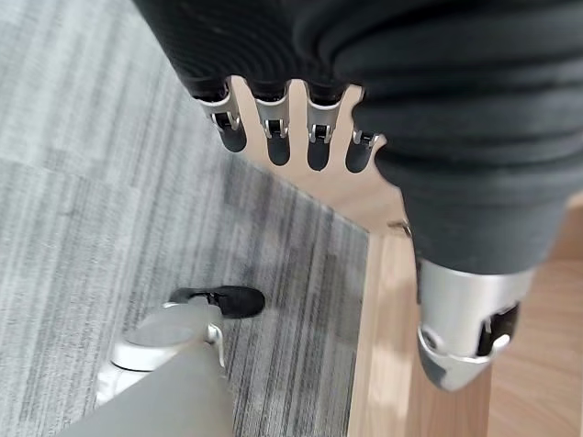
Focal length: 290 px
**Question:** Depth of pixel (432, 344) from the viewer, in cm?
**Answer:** 7.8 cm.

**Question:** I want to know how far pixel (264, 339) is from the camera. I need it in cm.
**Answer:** 58.8 cm.

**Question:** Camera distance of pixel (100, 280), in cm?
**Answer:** 52.4 cm.

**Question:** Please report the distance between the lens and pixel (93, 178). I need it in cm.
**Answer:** 54.7 cm.

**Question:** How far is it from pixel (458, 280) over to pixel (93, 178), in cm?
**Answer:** 63.5 cm.

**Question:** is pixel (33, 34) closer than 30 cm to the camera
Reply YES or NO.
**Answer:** NO.

